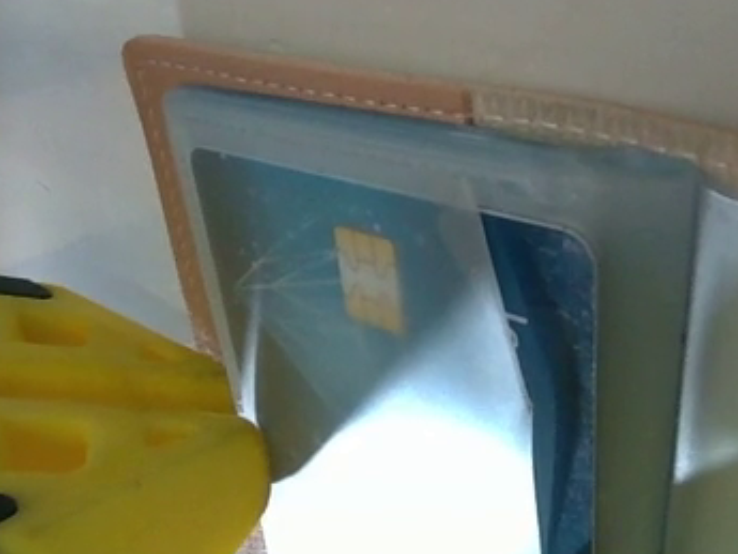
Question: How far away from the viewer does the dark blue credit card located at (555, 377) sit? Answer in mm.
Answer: 78

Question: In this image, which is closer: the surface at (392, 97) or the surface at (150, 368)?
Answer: surface at (392, 97)

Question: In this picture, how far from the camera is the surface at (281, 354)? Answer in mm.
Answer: 107

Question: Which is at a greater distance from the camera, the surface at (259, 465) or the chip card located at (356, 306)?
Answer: surface at (259, 465)

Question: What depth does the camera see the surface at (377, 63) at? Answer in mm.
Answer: 93

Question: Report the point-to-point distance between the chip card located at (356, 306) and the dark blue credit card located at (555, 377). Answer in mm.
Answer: 25

